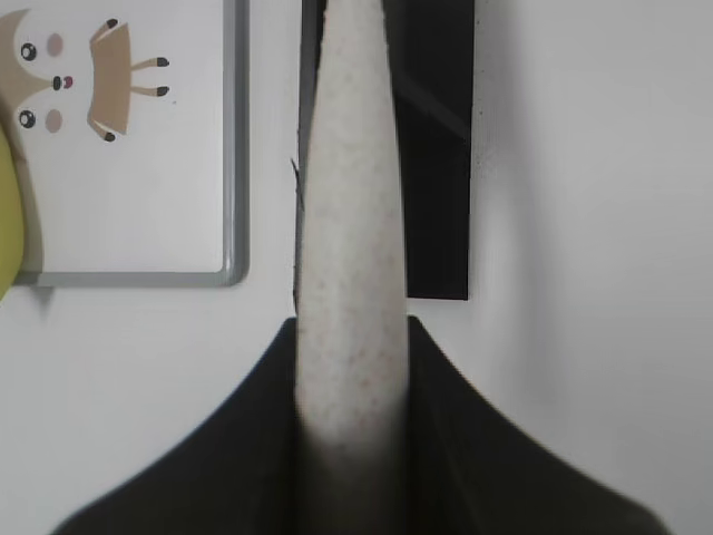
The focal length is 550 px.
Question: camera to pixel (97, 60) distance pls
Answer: Approx. 29.6 cm.

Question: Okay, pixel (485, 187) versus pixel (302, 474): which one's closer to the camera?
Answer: Pixel (302, 474).

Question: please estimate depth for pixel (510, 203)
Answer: Approx. 25.9 cm.

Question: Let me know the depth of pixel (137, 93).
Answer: Approx. 29.1 cm.

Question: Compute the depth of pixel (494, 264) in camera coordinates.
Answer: Approx. 26.0 cm.

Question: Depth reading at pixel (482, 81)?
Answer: Approx. 26.1 cm.

